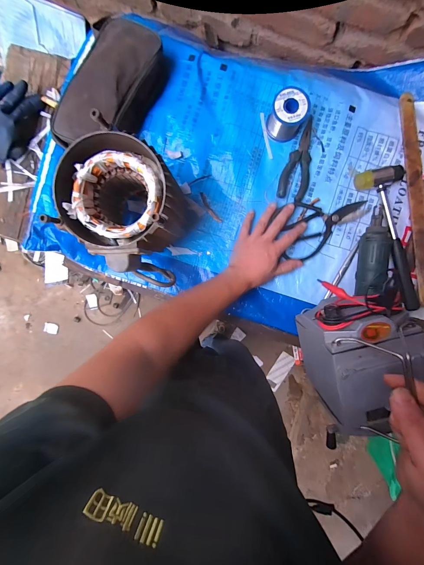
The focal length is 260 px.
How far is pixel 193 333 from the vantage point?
1.266 ft

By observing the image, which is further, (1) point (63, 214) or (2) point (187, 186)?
(2) point (187, 186)

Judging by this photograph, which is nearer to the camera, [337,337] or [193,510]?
[193,510]

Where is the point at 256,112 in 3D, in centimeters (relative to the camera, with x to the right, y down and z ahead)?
(8.6, -32.9, 50.7)

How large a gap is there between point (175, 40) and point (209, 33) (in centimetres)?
16.9

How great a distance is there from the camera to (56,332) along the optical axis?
1.401m

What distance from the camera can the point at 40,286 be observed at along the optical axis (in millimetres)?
1403

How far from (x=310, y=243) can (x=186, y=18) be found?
24.06 inches

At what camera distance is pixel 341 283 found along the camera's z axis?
1.690ft

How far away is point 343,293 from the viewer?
32.4cm

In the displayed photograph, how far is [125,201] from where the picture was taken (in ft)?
1.677

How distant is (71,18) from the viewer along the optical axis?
71.4 cm

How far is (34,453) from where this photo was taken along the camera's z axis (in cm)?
18.7

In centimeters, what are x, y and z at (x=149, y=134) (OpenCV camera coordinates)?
(-12.1, -28.7, 51.0)

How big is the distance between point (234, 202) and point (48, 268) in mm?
858

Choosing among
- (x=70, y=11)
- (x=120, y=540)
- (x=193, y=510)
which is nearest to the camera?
(x=120, y=540)

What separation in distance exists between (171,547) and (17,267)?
5.314ft

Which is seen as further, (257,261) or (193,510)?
(257,261)

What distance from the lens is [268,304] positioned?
520mm

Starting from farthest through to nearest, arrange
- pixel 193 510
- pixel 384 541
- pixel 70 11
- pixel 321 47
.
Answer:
pixel 70 11 > pixel 321 47 > pixel 384 541 > pixel 193 510

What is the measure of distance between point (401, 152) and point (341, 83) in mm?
177

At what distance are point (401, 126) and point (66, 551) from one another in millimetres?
718

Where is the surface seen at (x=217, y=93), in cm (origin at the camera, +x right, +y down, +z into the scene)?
(1.1, -36.2, 50.3)
